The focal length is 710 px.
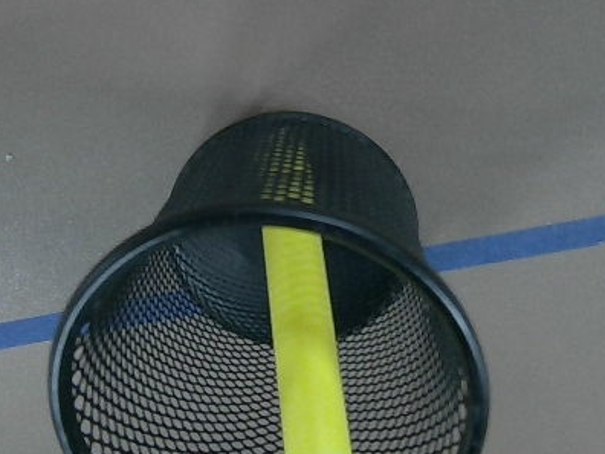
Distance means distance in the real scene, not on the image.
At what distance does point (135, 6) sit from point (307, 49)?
5.3cm

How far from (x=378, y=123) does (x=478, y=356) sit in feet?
0.32

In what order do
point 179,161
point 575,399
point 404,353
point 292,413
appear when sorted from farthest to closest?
1. point 575,399
2. point 179,161
3. point 404,353
4. point 292,413

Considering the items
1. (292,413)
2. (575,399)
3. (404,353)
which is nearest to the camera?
(292,413)

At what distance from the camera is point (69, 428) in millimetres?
154

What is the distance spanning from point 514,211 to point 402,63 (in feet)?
0.20

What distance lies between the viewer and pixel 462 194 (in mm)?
226

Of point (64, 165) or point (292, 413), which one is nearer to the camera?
point (292, 413)

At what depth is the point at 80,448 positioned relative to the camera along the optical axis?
0.514 feet

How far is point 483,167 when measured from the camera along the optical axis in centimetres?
22.3

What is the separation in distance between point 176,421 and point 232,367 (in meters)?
0.03

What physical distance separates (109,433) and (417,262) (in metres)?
0.09

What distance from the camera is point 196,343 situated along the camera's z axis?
226 millimetres

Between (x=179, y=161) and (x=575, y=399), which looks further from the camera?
(x=575, y=399)

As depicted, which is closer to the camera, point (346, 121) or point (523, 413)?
point (346, 121)

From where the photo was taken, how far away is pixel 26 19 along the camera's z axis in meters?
0.21

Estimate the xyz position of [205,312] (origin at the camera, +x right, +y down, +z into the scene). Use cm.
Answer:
(-3.3, 2.9, 23.6)

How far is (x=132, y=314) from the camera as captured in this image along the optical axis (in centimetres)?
20.7

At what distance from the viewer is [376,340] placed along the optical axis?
229 mm

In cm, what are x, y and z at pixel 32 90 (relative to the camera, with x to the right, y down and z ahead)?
(-8.4, -4.2, 21.8)

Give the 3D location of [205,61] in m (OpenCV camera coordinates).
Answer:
(-0.029, -0.050, 0.214)

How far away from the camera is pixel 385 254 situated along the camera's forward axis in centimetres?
13.5

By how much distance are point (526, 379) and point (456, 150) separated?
88mm
